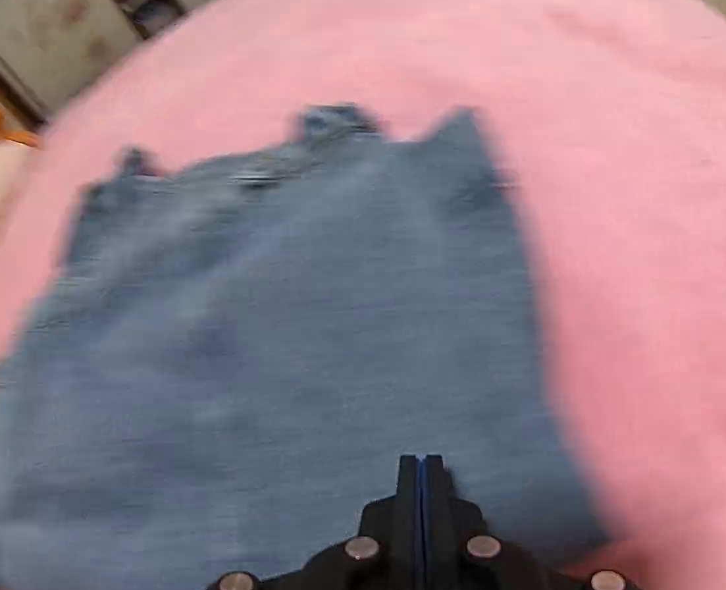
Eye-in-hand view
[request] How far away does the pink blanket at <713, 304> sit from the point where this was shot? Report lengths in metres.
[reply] Estimated at 0.140 m.
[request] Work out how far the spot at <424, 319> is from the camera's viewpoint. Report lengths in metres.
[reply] 0.171 m from the camera.
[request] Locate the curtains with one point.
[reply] I can't spot any curtains.
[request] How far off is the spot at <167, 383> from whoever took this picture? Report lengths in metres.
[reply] It's roughly 0.190 m from the lens.
